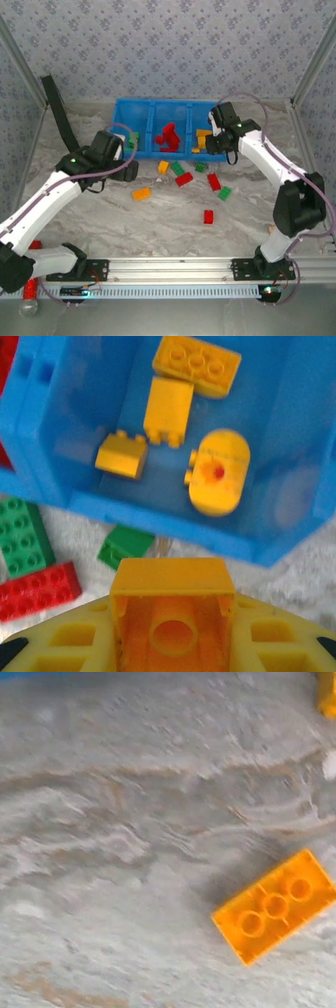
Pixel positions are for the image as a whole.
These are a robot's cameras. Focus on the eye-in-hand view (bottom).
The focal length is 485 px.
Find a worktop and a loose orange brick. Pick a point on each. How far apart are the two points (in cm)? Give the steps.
Worktop: pixel (59, 841), depth ≈ 28.5 cm
Loose orange brick: pixel (276, 905), depth ≈ 25.9 cm
Offset across the image ≈ 12.5 cm
Depth offset = 28.5 - 25.9 = 2.6 cm
Total distance = √(offset across the image² + depth offset²) = √(12.5² + 2.6²) = 12.8 cm
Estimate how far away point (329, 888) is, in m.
0.257
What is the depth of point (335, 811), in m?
0.284
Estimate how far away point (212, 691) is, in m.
0.298
